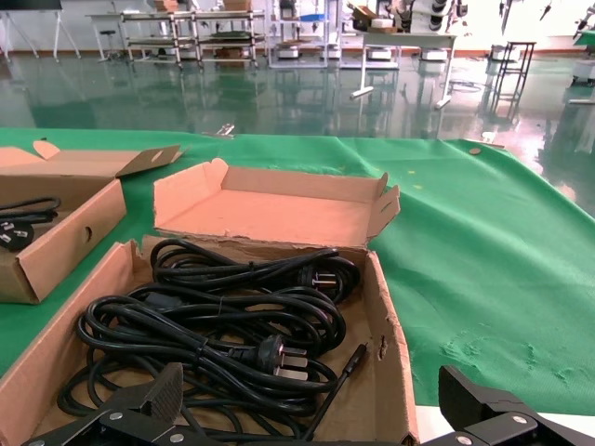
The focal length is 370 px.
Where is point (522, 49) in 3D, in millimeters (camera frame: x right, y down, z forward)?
(2269, -1788, 3670)

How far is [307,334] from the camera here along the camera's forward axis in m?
0.287

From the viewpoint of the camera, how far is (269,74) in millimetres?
4104

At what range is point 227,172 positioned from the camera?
552 millimetres

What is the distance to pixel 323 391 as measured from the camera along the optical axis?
0.245m

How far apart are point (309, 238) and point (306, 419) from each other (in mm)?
181

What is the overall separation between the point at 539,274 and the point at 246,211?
0.328 metres

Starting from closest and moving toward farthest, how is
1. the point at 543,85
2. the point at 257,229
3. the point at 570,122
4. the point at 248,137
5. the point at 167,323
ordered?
1. the point at 167,323
2. the point at 257,229
3. the point at 248,137
4. the point at 570,122
5. the point at 543,85

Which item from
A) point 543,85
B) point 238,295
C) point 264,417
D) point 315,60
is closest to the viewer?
point 264,417

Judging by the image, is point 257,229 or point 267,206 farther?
point 267,206

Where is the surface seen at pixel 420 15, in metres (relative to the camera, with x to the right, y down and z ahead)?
(0.870, -1.505, 2.588)

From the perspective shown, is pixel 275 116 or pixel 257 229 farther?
pixel 275 116

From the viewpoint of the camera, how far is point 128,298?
28.5 centimetres

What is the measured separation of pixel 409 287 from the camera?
354 millimetres

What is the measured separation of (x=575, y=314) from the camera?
12.64 inches

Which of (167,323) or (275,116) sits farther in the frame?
(275,116)

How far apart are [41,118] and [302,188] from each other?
3472 mm

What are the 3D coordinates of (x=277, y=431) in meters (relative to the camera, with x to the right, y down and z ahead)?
(-0.014, 0.135, 0.237)

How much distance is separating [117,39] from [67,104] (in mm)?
2163

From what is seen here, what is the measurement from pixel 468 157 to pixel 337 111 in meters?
2.555

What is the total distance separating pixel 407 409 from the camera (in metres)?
0.194

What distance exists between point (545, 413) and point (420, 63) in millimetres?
4636

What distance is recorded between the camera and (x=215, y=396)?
0.254 m
